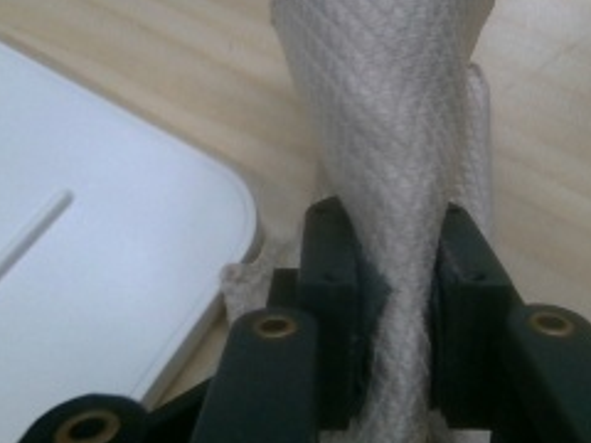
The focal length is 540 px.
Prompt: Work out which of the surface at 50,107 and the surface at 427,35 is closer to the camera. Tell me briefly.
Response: Pretty sure it's the surface at 427,35.

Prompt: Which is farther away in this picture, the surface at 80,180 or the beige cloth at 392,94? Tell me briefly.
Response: The surface at 80,180 is further.

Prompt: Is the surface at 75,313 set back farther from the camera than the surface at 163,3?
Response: No

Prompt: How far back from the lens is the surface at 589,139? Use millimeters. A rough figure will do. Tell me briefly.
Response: 135 millimetres.

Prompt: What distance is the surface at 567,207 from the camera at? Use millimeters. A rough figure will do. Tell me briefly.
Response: It's about 127 millimetres away.

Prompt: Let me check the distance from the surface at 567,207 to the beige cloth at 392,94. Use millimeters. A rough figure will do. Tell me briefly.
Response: Close to 72 millimetres.

